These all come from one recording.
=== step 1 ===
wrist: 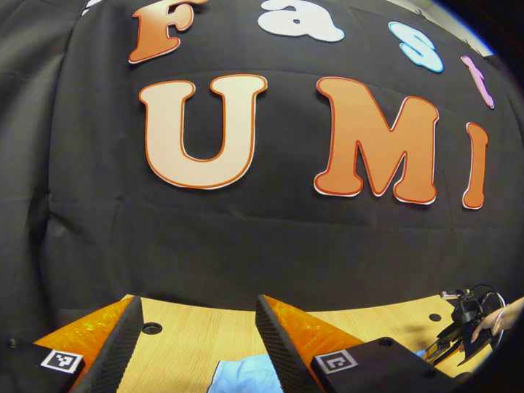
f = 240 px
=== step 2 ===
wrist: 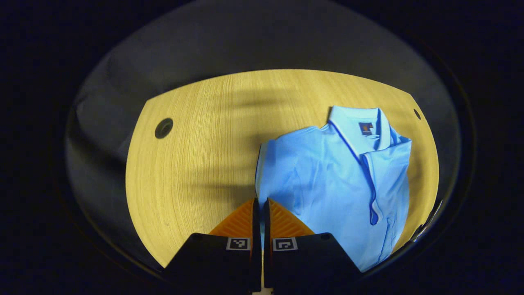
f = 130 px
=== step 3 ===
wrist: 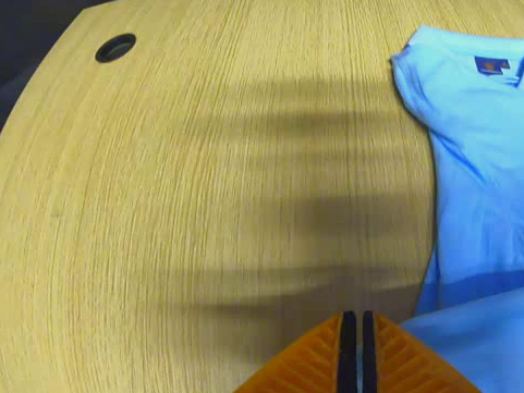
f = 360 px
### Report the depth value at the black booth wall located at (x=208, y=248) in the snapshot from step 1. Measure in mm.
555 mm

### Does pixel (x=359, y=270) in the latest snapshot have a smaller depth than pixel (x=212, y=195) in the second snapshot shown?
No

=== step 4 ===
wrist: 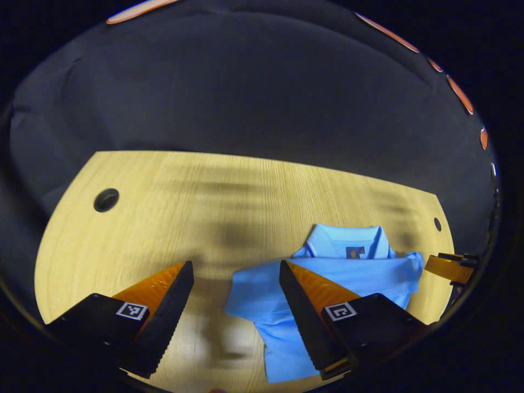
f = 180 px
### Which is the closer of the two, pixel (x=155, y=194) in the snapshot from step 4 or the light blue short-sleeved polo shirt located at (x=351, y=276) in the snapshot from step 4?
The light blue short-sleeved polo shirt located at (x=351, y=276) in the snapshot from step 4

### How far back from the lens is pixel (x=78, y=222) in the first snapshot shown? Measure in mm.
461 mm

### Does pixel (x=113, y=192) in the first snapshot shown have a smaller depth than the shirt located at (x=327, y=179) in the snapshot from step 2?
No

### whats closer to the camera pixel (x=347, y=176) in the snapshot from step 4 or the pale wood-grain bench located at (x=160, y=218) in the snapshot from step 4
The pale wood-grain bench located at (x=160, y=218) in the snapshot from step 4

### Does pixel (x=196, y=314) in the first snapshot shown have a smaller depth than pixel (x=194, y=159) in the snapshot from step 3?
No

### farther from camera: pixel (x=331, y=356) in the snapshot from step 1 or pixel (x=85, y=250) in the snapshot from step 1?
Pixel (x=85, y=250) in the snapshot from step 1

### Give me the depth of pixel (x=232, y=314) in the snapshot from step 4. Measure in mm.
169 mm

